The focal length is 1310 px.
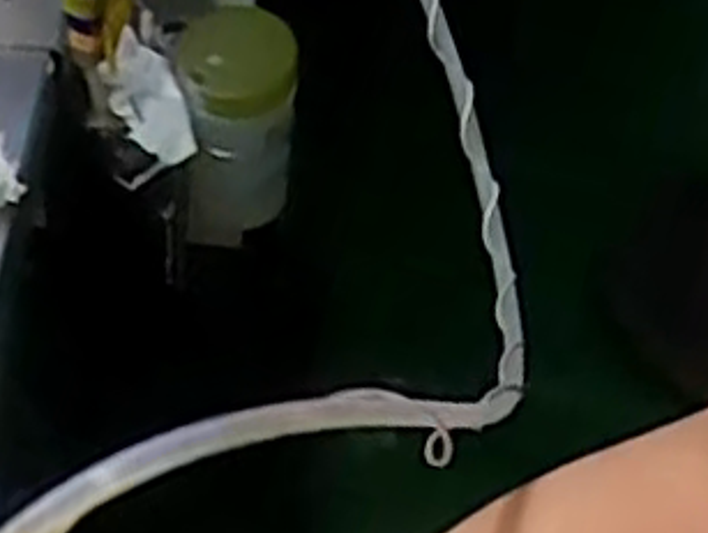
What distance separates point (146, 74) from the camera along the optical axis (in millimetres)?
816

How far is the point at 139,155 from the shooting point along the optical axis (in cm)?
82.2

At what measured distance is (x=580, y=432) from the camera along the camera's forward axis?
1772 millimetres

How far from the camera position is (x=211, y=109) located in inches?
32.47

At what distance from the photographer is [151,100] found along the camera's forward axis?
2.684 ft

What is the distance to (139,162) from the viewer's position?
826 millimetres

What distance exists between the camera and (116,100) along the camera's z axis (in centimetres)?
80.6

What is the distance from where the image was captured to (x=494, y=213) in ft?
1.675

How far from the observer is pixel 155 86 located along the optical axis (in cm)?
82.1
